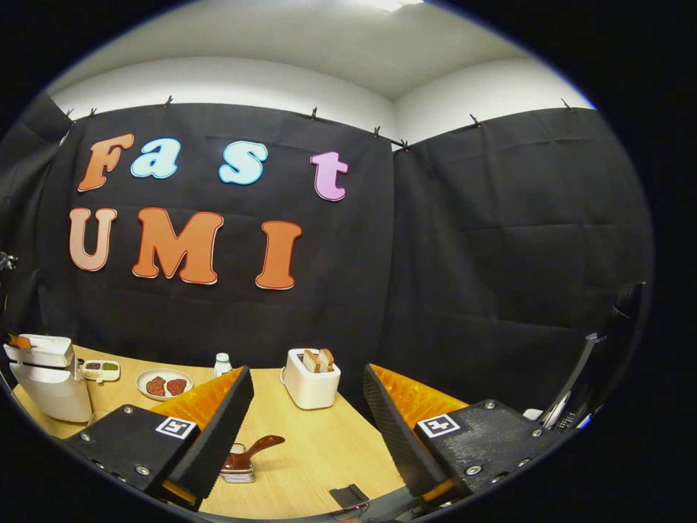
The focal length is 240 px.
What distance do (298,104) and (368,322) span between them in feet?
5.237

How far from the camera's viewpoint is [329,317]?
1047 millimetres

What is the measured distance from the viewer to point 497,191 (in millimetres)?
809

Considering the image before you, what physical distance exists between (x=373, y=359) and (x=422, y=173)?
1173 mm

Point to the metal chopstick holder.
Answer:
[235, 474]

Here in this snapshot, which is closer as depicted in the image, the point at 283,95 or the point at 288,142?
the point at 288,142

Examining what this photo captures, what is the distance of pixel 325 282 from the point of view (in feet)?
3.433

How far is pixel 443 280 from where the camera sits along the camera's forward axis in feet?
3.101

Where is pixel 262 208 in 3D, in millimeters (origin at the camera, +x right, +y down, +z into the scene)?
(-346, -248, 884)

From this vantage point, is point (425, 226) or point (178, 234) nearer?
point (178, 234)

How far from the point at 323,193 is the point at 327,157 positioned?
0.240 meters

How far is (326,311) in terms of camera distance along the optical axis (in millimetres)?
1044

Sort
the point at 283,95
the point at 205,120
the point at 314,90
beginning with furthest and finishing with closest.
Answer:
the point at 314,90
the point at 283,95
the point at 205,120

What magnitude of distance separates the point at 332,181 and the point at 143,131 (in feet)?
3.263

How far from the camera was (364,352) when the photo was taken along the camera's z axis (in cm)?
110.6

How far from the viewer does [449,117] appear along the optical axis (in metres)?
1.218

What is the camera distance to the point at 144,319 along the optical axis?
0.623 m

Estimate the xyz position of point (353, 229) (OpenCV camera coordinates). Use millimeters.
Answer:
(29, -173, 1123)
